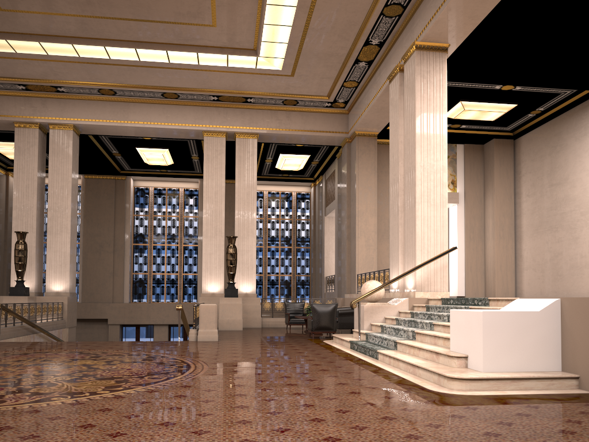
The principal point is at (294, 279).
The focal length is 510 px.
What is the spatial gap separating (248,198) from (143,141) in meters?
4.72

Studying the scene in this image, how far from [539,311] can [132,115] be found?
1416 cm

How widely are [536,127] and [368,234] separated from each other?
6197 millimetres

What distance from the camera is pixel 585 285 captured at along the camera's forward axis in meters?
13.7

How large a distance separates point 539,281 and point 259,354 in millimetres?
10998

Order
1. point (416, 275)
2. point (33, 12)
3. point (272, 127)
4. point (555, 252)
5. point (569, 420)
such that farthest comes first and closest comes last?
point (272, 127) > point (555, 252) > point (33, 12) > point (416, 275) > point (569, 420)

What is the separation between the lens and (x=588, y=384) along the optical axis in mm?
5210

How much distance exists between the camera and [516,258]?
55.9 ft

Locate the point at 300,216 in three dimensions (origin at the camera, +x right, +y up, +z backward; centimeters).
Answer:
(29, 299, -2427)

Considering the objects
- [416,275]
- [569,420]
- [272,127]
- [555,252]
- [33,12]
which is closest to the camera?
[569,420]

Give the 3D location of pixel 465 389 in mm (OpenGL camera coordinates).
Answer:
(1748, -1128, -5193)

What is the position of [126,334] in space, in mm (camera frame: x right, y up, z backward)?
(-7475, -2445, -22592)

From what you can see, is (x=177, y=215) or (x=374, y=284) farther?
(x=177, y=215)

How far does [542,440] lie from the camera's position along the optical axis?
11.1 feet

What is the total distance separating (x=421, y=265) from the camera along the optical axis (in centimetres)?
985

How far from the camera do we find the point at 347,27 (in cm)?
1193

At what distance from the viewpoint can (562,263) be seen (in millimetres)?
14694

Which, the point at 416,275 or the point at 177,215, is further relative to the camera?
the point at 177,215

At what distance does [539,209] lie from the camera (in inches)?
622

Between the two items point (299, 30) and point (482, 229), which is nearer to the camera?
point (299, 30)

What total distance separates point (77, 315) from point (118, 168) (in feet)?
21.5

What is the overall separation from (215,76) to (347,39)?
415cm

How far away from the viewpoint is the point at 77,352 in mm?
8699
